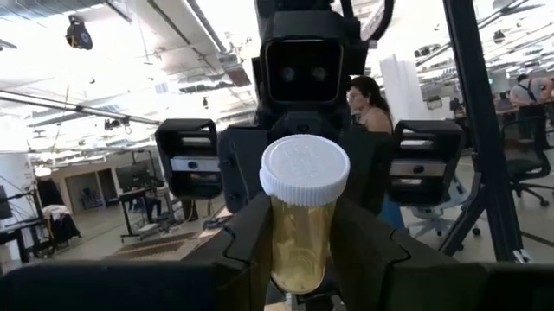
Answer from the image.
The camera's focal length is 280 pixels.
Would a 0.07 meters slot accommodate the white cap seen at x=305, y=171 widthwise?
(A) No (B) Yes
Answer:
B
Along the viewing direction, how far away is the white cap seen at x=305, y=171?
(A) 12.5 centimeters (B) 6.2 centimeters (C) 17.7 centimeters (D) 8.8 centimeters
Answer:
D
